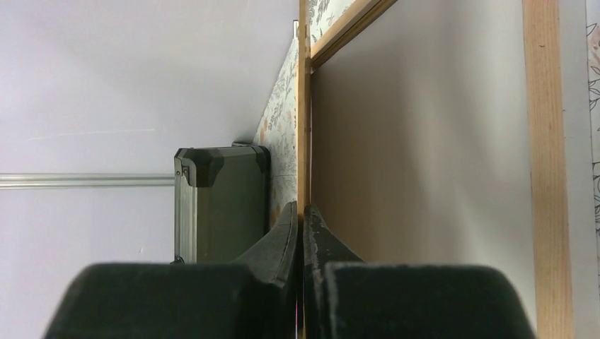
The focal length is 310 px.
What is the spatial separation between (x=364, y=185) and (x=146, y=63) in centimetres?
43.2

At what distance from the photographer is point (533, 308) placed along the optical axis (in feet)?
0.531

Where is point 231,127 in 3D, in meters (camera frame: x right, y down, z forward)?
(-0.171, -0.109, 0.728)

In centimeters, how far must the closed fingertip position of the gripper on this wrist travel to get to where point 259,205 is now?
45.2

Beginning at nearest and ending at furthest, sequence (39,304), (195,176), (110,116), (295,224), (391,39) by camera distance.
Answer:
(295,224) < (391,39) < (195,176) < (110,116) < (39,304)

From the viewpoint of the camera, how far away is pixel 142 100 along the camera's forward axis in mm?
593

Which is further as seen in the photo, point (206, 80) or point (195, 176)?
point (206, 80)

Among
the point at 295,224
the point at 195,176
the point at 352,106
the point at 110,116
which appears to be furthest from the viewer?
the point at 110,116

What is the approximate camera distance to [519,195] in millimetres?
169

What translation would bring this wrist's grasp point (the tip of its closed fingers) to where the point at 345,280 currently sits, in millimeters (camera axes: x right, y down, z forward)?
(5, -7, -117)

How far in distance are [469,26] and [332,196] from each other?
0.231 m

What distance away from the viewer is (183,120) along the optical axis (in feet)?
2.199

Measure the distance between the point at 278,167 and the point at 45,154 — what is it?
0.550 m

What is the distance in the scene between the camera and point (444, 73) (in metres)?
0.218

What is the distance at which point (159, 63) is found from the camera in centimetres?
51.8

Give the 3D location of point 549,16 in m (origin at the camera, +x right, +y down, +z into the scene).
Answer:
(0.124, -0.079, 0.152)

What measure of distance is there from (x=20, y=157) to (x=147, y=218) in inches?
11.96

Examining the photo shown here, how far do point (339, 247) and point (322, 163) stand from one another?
31.8 cm

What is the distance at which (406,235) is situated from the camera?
10.01 inches

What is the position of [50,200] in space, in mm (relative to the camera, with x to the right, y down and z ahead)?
(-639, 69, 765)

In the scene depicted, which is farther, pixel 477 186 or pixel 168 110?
pixel 168 110

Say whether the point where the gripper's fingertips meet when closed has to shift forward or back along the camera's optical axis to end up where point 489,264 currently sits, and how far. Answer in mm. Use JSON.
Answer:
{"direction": "forward", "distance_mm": 36}

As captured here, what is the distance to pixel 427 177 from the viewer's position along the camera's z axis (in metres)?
0.234

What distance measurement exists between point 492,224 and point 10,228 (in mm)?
968

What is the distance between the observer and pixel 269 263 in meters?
0.077

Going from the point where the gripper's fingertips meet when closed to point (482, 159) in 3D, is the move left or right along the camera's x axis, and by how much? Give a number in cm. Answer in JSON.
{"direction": "right", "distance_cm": 11.3}

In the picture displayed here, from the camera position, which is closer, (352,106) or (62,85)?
(352,106)
